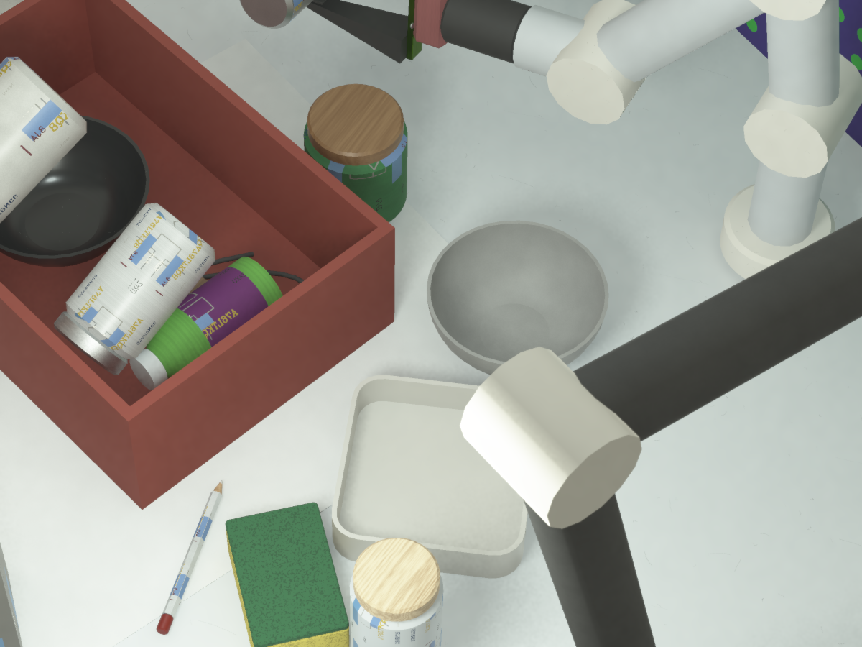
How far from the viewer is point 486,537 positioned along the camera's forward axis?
1.72 metres

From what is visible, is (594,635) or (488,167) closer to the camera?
(594,635)

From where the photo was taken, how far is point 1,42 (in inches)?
73.68

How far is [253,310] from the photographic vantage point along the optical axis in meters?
1.78

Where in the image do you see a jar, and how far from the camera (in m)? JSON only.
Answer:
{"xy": [134, 288], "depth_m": 1.714}

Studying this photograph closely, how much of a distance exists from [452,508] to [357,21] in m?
0.44

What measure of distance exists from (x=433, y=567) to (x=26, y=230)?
53.8 cm

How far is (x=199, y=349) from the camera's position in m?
1.75

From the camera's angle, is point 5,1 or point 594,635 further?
point 5,1

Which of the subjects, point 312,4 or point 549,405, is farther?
point 312,4

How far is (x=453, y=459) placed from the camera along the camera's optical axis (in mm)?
1757

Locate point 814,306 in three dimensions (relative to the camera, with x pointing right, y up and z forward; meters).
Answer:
(0.198, 0.009, 1.179)

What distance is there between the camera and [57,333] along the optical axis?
182.1 centimetres

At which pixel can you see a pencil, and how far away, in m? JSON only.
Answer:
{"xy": [189, 561], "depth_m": 1.694}

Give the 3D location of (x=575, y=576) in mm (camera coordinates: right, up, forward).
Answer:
(77, -135, 1220)

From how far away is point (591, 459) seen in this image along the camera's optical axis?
1.08m

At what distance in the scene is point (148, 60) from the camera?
1.89 m

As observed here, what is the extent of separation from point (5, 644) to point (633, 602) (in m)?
0.52

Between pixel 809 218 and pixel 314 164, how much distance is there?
397 mm
